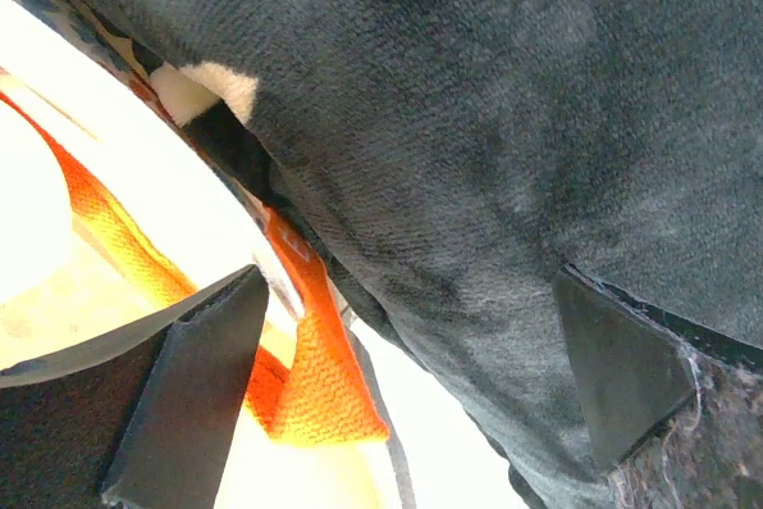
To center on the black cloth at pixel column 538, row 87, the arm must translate right.
